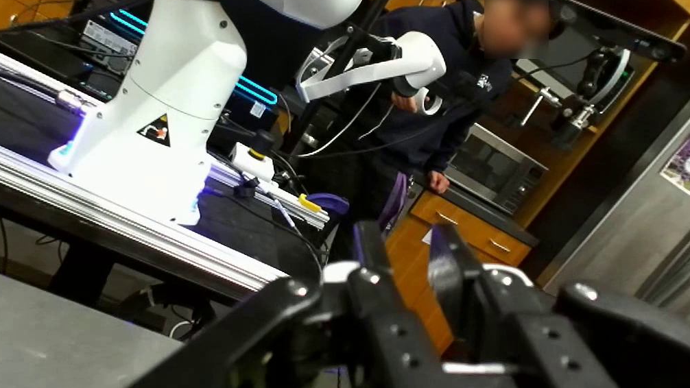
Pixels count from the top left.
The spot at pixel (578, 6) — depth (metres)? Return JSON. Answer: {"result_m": 0.671}
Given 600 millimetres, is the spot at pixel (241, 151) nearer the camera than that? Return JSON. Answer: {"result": false}
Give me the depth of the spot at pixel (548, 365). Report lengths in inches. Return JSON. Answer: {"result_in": 3.5}
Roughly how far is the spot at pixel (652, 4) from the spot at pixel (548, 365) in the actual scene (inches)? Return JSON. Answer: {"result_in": 97.3}
